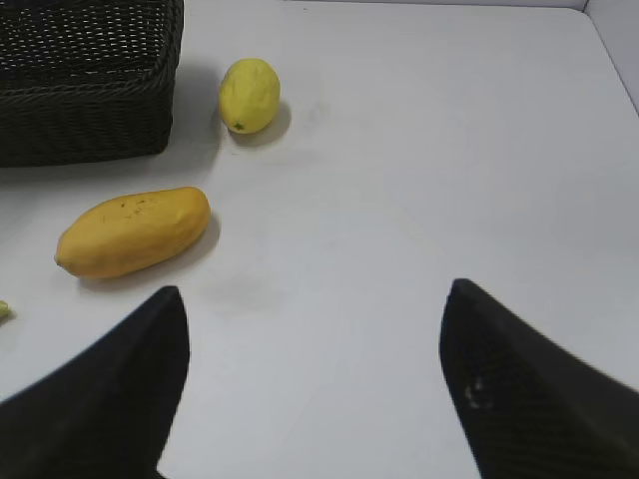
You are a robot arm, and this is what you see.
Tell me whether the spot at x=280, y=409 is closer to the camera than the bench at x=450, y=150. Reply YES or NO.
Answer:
YES
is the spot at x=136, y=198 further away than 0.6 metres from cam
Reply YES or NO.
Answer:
NO
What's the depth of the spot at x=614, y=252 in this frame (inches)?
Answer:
15.6 inches
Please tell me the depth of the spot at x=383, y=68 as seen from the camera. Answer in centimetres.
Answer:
57.0 centimetres
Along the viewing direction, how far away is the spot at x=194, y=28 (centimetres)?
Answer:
63.6 centimetres
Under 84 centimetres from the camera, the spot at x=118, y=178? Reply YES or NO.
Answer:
YES
